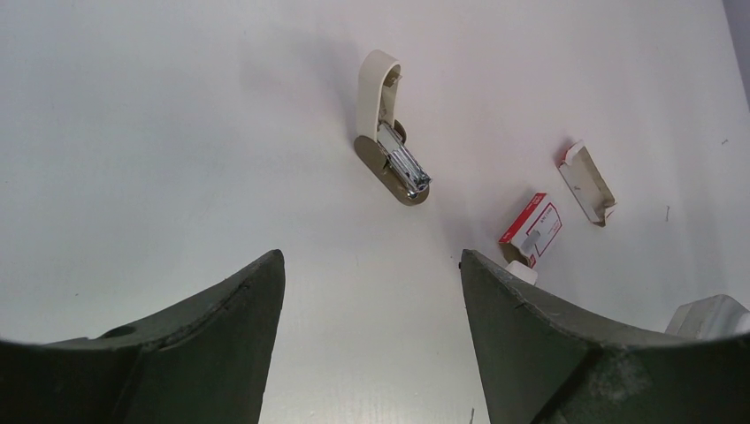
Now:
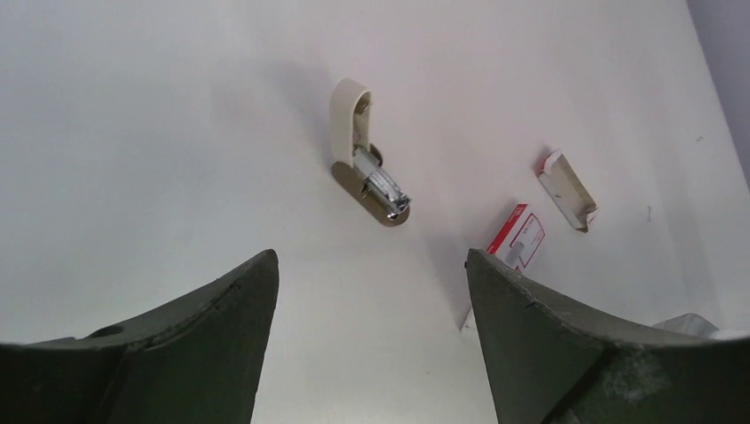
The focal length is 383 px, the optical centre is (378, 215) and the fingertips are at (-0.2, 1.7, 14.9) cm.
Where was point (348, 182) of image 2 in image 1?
[370, 158]
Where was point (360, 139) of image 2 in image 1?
[385, 114]
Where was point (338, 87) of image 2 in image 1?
[368, 58]
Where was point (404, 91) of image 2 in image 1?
[431, 71]
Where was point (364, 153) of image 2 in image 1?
[388, 129]
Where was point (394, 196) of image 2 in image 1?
[414, 175]
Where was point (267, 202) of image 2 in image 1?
[289, 174]
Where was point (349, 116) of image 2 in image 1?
[377, 89]
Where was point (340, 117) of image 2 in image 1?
[369, 90]
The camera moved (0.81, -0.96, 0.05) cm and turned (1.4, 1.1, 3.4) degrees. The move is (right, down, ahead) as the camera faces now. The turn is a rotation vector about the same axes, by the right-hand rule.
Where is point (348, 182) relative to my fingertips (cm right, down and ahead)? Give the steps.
Same point in image 1: (370, 158)
Lens distortion: small
Without the rotation = (370, 158) rotated by (-1.4, -1.1, -3.4) degrees = (360, 168)
Parallax in y = 168 - 182 = -14 px
Pixels from centre = 168 - 215 = -47 px
Depth = (focal length · move down - pixels from centre · move ahead) / parallax = (383 · (-0.96) - (-47) · 0.05) / (-14) = (-367.68 - (-2.35)) / (-14) = -365.33 / (-14) = 26.1 cm
Right of the camera = (x - centre x) · depth / focal length = (348 - 378) · 26.1 / 383 = -2.0 cm
Down from the camera = (y - centre y) · depth / focal length = (182 - 215) · 26.1 / 383 = -2.2 cm
From the fingertips = (right, down, depth) - fingertips = (-2.0, -2.2, 26.1) - (-0.2, 1.7, 14.9) = (-1.8, -3.9, 11.2) cm
Is that point where the fingertips would close? no
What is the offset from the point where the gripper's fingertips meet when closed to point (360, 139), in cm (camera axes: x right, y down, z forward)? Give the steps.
Same point in image 1: (385, 114)
Lens distortion: small
Without the rotation = (385, 114) rotated by (-1.4, -1.1, -3.4) degrees = (372, 124)
Parallax in y = 124 - 139 = -15 px
Pixels from centre = 124 - 215 = -91 px
Depth = (focal length · move down - pixels from centre · move ahead) / parallax = (383 · (-0.96) - (-91) · 0.05) / (-15) = (-367.68 - (-4.55)) / (-15) = -363.13 / (-15) = 24.2 cm
Right of the camera = (x - centre x) · depth / focal length = (360 - 378) · 24.2 / 383 = -1.1 cm
Down from the camera = (y - centre y) · depth / focal length = (139 - 215) · 24.2 / 383 = -4.8 cm
From the fingertips = (right, down, depth) - fingertips = (-1.1, -4.8, 24.2) - (-0.2, 1.7, 14.9) = (-0.9, -6.5, 9.3) cm
Is that point where the fingertips would close? no
